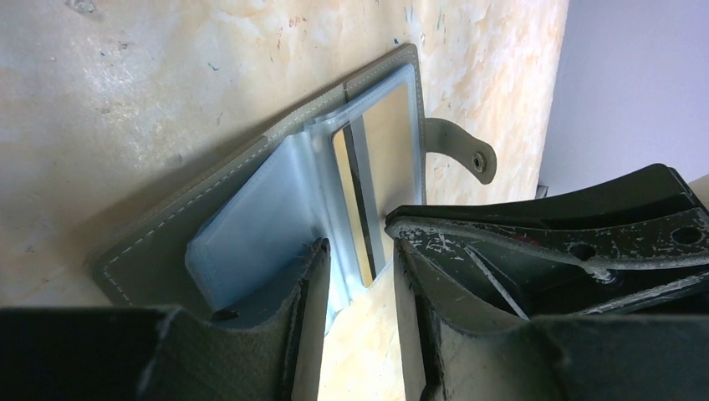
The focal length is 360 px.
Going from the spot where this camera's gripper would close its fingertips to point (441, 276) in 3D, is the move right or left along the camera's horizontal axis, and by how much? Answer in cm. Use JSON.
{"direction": "right", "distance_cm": 2.3}

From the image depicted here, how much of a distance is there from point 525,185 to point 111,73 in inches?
19.51

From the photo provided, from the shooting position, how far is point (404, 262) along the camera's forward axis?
0.114 m

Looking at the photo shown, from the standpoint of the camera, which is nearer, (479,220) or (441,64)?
(479,220)

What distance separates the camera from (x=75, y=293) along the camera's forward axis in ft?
0.278

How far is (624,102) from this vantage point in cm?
52.0

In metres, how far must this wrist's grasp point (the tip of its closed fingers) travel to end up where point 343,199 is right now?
0.021

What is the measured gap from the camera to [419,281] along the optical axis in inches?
3.79

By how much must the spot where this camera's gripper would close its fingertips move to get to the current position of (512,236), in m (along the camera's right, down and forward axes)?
(0.064, -0.004, 0.002)

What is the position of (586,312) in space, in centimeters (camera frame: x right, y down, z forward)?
(9.5, 4.7, 14.9)

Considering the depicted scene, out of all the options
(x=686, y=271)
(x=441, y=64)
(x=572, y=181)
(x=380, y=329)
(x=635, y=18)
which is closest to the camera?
(x=686, y=271)

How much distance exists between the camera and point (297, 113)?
127mm

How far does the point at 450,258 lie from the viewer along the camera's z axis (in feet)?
0.556

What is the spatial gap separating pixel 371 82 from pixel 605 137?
55.2 cm

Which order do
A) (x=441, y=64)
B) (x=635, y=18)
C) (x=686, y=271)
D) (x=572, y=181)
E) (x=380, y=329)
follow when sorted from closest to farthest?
(x=686, y=271), (x=441, y=64), (x=380, y=329), (x=635, y=18), (x=572, y=181)

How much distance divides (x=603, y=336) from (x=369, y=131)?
130mm

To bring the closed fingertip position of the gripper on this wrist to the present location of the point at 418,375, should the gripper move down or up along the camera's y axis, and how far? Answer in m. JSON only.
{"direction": "down", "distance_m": 0.022}

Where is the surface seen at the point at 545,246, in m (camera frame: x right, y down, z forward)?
(0.075, 0.019, 0.146)

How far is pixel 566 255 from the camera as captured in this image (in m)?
0.142

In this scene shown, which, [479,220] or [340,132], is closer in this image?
[340,132]

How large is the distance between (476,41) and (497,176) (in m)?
0.160

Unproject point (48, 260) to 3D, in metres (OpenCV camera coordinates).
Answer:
(-0.069, 0.013, 0.079)

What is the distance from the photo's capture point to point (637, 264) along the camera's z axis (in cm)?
13.1

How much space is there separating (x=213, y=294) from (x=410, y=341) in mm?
58

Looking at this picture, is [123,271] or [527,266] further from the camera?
[527,266]

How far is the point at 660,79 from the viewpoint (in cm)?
48.3

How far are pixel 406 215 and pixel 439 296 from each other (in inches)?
3.29
